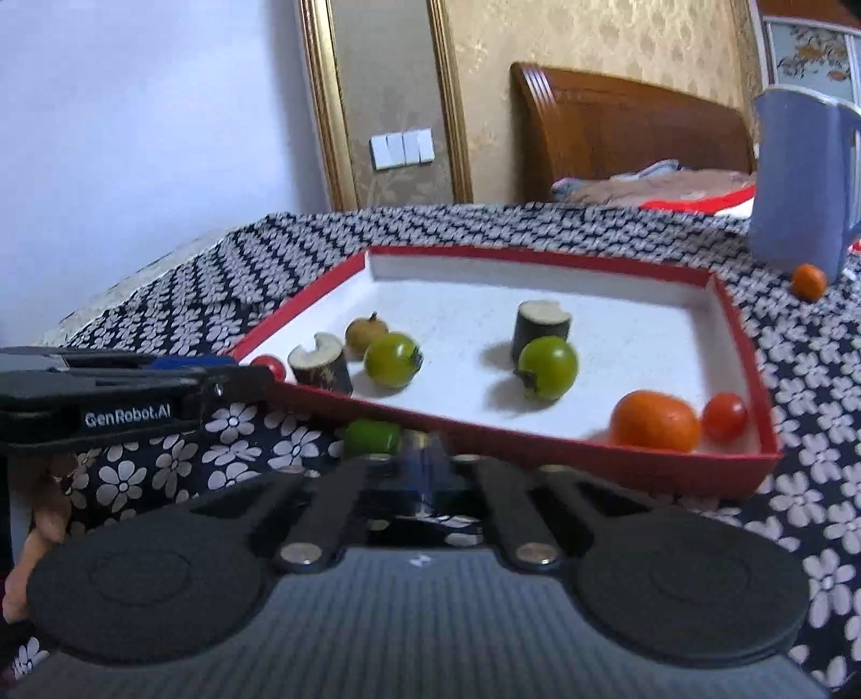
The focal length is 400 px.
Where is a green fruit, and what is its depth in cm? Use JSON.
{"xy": [548, 365], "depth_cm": 20.6}
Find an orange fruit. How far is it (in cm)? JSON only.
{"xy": [647, 418], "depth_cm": 15.6}
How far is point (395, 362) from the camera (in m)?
0.236
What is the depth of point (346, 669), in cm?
3.4
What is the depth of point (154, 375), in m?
0.128
